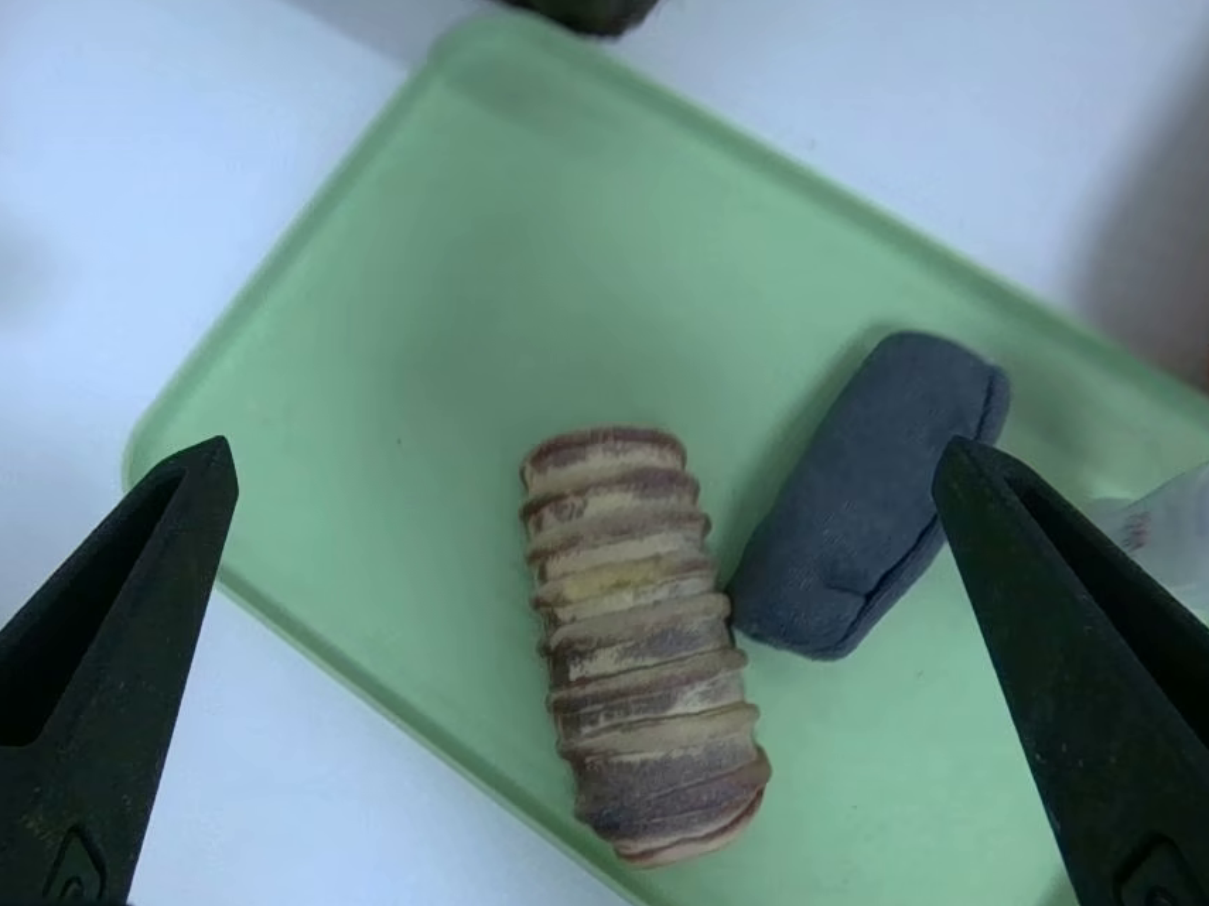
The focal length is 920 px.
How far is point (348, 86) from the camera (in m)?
0.406
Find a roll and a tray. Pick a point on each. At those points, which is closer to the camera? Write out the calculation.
Roll: at (635, 657), depth ≈ 30.0 cm
Tray: at (467, 274), depth ≈ 37.8 cm
Depths: 30.0 < 37.8
Closer: roll
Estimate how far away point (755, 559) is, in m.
0.302
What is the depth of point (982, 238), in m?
0.362
